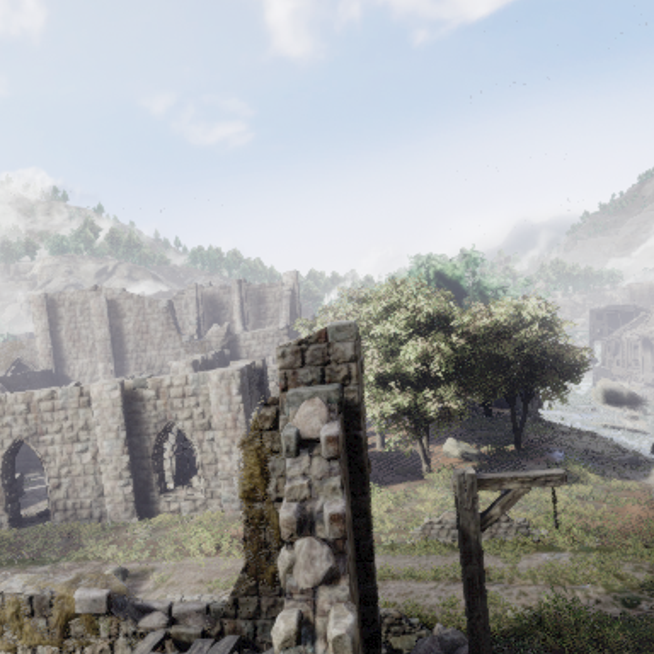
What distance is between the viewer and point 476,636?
7.90 m

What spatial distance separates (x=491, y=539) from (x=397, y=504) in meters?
4.75

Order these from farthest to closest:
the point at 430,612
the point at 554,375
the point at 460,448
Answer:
1. the point at 554,375
2. the point at 460,448
3. the point at 430,612

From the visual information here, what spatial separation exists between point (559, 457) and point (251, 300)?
1230 inches

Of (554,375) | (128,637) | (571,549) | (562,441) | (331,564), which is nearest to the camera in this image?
(331,564)

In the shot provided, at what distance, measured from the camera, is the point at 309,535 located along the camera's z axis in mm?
6473

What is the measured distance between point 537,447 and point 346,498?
2605 cm

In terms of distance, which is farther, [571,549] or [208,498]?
[208,498]

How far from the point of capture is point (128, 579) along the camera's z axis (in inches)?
644

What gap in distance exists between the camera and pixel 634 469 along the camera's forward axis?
2518 centimetres

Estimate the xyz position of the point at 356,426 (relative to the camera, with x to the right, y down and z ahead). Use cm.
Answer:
(45, 164, 878)

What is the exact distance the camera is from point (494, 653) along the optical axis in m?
11.3

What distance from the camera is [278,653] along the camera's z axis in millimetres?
5523

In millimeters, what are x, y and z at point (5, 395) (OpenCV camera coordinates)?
(-13686, 2987, 22116)

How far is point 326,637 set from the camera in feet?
18.5

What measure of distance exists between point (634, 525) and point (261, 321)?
124 ft

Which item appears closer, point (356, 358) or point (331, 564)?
point (331, 564)

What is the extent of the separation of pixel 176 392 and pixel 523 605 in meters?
14.5

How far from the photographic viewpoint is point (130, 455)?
21.6 metres

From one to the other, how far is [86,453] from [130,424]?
2.35m

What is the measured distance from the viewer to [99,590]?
962 centimetres

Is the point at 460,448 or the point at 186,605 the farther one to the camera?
the point at 460,448

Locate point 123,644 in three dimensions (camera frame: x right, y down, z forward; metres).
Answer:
(-3.76, 5.87, 9.53)
